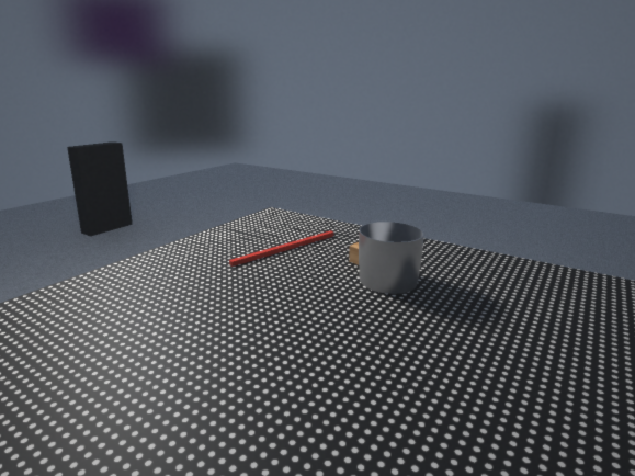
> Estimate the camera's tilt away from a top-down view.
~70°.
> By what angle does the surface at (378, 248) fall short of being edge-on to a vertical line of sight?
~1°.
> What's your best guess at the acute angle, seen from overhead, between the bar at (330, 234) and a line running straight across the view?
~42°.
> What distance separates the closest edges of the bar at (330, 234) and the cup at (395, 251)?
~13.6 centimeters.
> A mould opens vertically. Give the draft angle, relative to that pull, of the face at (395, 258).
~1°.
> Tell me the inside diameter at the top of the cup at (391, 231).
~8.0 centimeters.
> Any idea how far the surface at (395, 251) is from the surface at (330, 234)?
~22.9 centimeters.
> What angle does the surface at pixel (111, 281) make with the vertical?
~90°.
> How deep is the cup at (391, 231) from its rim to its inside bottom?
~6.7 centimeters.
